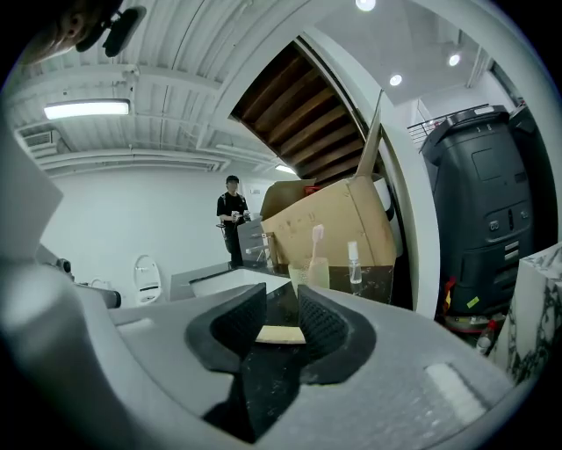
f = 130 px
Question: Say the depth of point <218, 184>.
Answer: Around 2.55 metres.

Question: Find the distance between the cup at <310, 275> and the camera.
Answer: Around 0.22 metres.

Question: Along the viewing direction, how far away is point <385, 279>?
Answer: Around 0.26 metres.

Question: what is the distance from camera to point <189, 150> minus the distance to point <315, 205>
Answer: Around 1.60 metres.

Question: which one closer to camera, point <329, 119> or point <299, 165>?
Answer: Point <329, 119>.

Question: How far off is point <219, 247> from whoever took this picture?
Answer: Around 2.34 metres.

